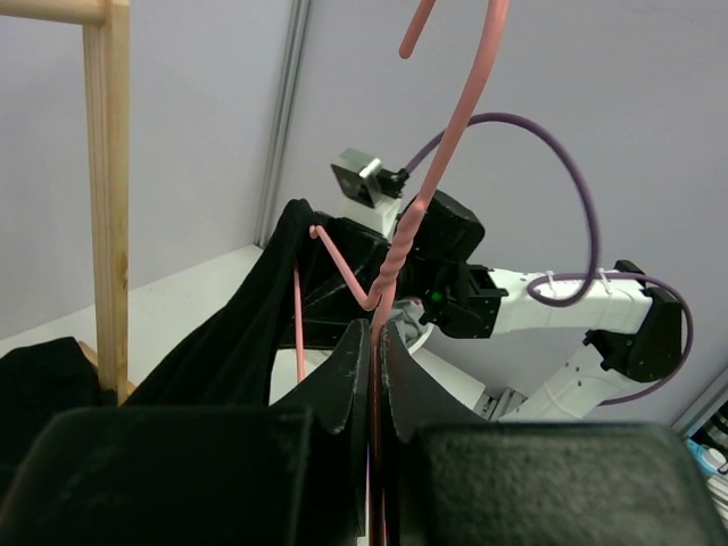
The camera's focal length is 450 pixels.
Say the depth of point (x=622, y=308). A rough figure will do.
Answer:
49 cm
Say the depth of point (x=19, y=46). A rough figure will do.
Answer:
57 cm
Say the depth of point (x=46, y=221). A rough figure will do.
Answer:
70 cm
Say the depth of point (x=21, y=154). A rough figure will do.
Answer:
63 cm
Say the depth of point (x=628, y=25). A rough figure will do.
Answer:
67 cm
